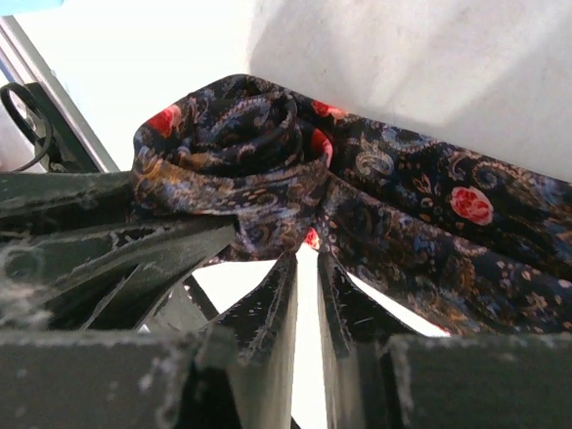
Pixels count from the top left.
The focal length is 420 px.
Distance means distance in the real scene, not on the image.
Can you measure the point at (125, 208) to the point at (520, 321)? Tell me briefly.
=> Roughly 10.5 centimeters in a straight line.
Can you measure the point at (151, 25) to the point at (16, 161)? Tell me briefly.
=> Roughly 41.4 centimeters in a straight line.
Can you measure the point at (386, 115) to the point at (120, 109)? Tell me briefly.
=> Roughly 18.1 centimeters in a straight line.
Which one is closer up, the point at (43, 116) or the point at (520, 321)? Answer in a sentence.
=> The point at (520, 321) is the nearer one.
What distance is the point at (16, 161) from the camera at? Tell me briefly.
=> 51.2 centimeters or so.
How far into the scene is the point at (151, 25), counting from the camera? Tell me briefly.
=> Somewhere near 19.0 centimeters.
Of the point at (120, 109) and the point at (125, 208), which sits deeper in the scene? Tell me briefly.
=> The point at (120, 109), I'd say.
